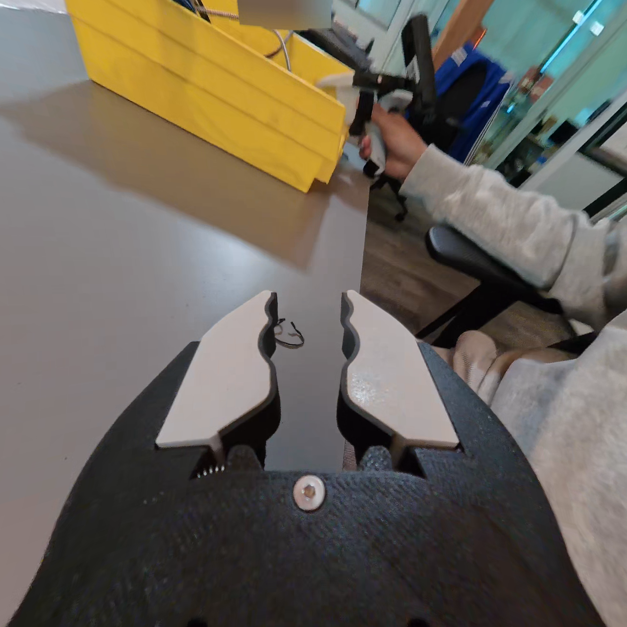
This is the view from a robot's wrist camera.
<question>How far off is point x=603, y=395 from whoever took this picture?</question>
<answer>Depth: 22.8 cm.</answer>
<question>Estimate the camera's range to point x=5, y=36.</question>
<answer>That's 27.4 cm.</answer>
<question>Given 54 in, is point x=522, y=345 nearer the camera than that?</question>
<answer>no</answer>
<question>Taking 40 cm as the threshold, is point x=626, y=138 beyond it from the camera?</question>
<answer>yes</answer>
